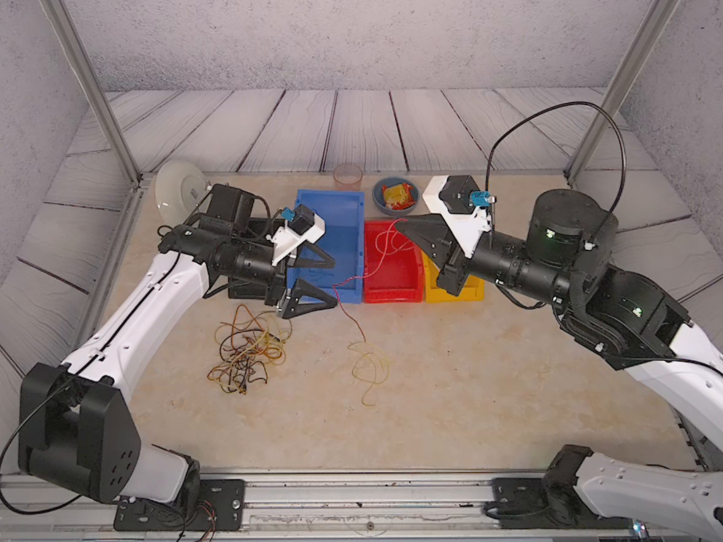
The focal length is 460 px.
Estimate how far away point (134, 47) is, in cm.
99.8
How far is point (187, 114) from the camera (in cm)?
113.4
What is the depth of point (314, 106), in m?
1.11
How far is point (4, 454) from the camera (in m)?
0.39
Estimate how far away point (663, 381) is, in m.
0.42
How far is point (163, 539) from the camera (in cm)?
71.5
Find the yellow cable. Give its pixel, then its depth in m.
(386, 338), 0.948 m
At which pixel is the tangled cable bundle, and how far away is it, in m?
(247, 346), 0.904 m
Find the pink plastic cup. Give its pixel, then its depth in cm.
(346, 178), 114.7 cm
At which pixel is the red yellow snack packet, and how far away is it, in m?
(401, 195), 1.136 m
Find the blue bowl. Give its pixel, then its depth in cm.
(401, 195), 113.6 cm
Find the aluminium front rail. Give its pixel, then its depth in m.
(314, 512), 0.745 m
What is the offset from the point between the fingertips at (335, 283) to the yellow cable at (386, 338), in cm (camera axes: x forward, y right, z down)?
23.5, 10.9, 15.1
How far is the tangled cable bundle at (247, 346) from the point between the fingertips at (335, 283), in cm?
29.7
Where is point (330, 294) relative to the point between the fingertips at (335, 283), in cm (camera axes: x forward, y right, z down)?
-3.5, -0.8, 1.0
